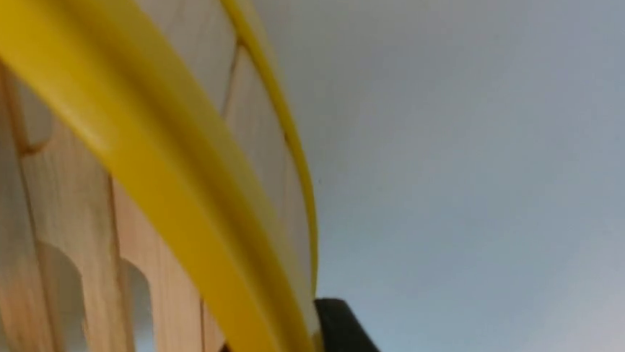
Under 10 inches from the camera, the surface at (352,129)? Reply YES or NO. YES
Depth estimate for the surface at (434,255), please. Reply in plain English. 8.1 inches from the camera.
Now find how far the surface at (392,275) is from the surface at (397,208). Reply in plain English. Straight line: 0.9 inches.
Tell me the distance from the viewpoint to the surface at (338,165). Reply in plain English. That's 7.7 inches.
Give the depth of the surface at (491,111) relative to the camera. Reply in plain English. 7.5 inches from the camera.
